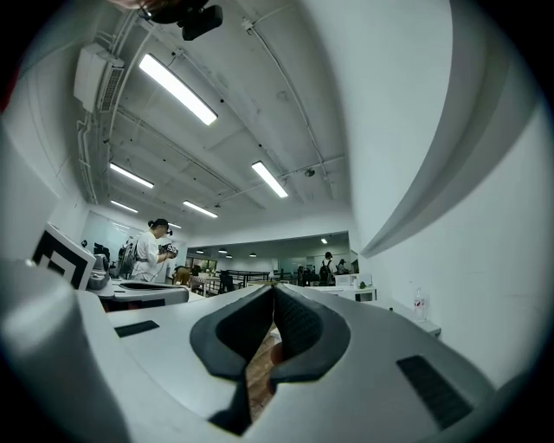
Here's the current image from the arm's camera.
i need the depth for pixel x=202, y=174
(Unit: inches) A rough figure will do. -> 130 inches
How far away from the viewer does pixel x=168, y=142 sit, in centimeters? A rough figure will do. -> 203 centimeters
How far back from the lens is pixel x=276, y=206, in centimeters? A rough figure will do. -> 452 centimeters
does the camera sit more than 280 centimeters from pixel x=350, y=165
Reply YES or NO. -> NO
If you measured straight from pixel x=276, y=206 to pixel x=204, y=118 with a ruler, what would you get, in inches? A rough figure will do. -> 136 inches
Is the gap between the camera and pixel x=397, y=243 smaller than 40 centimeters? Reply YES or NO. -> NO
